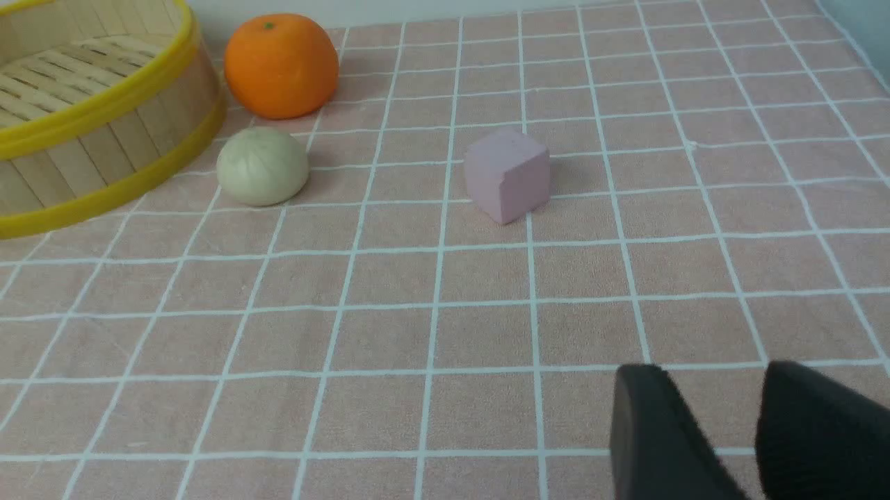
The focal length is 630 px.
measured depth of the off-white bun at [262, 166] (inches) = 15
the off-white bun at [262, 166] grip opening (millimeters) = 53
